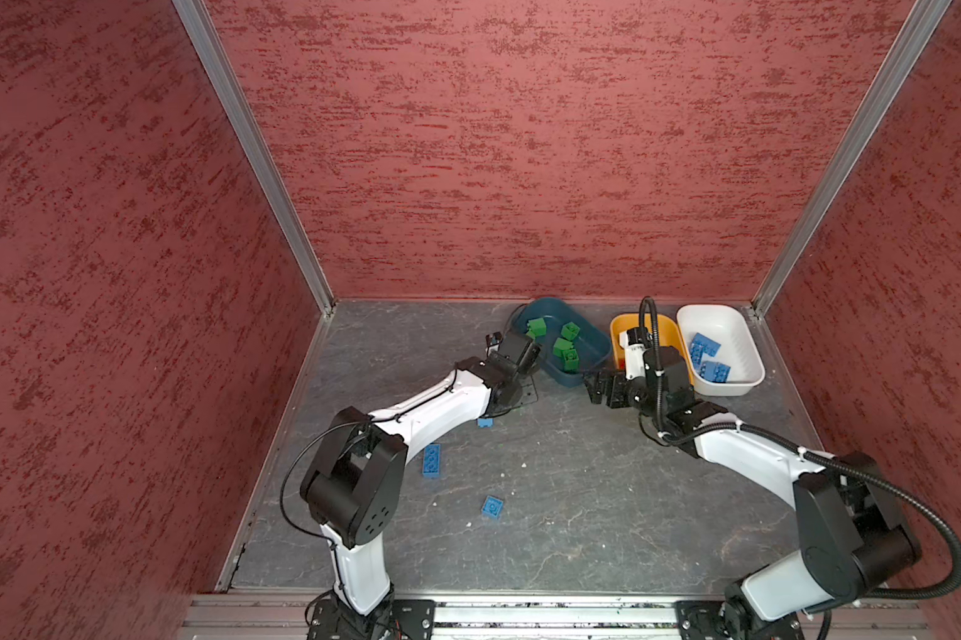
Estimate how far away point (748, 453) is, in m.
0.566
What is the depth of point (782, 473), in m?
0.516
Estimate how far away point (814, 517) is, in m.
0.464
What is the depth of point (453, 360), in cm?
112.3
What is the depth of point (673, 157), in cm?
94.3
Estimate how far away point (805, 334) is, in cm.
108.3
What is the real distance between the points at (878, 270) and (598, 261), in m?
0.574
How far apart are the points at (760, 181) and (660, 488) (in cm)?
69.3
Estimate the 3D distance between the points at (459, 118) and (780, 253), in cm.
83.1
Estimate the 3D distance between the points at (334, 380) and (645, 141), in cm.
87.0
